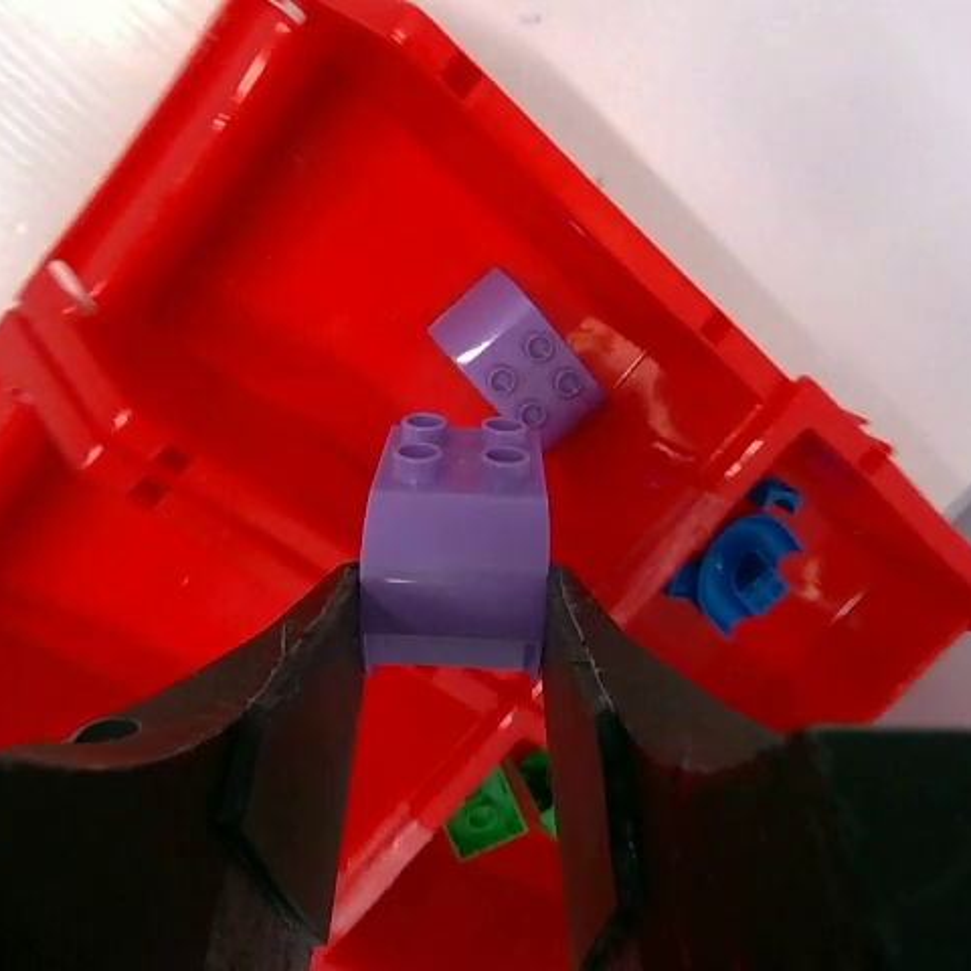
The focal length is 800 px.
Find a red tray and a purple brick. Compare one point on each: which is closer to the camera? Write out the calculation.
Red tray: pixel (144, 470), depth ≈ 19.1 cm
Purple brick: pixel (458, 516), depth ≈ 14.4 cm
Comparison: 14.4 < 19.1
Closer: purple brick
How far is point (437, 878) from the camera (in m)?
0.327
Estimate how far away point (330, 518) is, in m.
0.221
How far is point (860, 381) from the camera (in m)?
0.310
